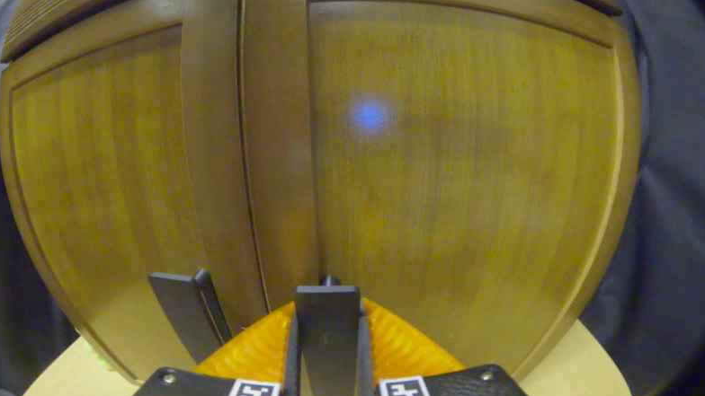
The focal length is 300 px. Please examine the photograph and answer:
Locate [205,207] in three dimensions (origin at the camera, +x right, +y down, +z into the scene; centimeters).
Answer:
(-7.3, 0.6, 13.1)

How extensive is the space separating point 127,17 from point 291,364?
20.8cm

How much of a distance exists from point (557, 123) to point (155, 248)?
25.7 centimetres

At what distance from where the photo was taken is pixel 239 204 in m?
0.132

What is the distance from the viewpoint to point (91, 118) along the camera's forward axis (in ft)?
0.367

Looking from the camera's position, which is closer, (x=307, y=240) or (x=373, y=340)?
(x=373, y=340)

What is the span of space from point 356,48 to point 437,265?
0.460 ft

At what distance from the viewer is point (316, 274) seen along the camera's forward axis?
0.150m

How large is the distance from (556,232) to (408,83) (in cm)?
15.2

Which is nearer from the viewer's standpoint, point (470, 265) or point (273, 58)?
point (273, 58)

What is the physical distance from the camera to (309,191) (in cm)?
13.3

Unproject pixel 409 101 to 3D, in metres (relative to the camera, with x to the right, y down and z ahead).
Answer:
(0.027, -0.050, 0.125)

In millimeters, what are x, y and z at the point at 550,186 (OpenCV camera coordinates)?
(124, -7, 150)

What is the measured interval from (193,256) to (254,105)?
0.345ft

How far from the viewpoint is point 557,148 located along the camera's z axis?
0.140 m

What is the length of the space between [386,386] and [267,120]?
0.403ft

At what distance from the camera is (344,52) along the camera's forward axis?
0.114 m

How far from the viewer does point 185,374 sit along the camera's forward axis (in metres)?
0.063

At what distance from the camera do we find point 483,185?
5.72 inches

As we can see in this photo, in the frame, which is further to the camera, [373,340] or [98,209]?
[98,209]

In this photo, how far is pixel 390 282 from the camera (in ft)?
0.545
